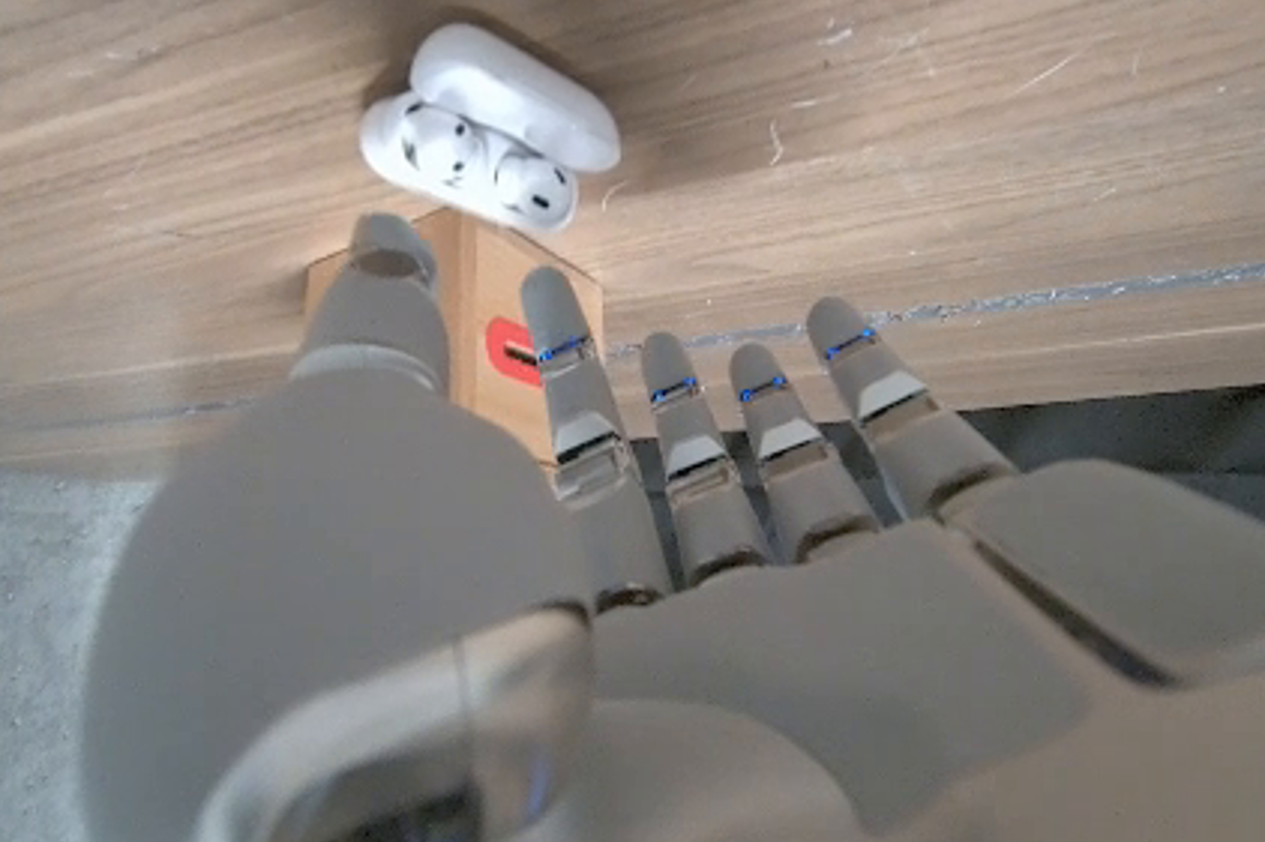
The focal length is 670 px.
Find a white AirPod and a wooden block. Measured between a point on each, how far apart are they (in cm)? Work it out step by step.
White AirPod: pixel (487, 139), depth ≈ 17.1 cm
Wooden block: pixel (487, 256), depth ≈ 23.6 cm
Difference across the image ≈ 1.7 cm
Depth difference = 23.6 - 17.1 = 6.5 cm
Total distance = √(difference across the image² + depth difference²) = √(1.7² + 6.5²) = 6.7 cm
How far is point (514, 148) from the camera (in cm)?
17.6
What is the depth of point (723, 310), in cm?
33.4
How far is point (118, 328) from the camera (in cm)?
33.3
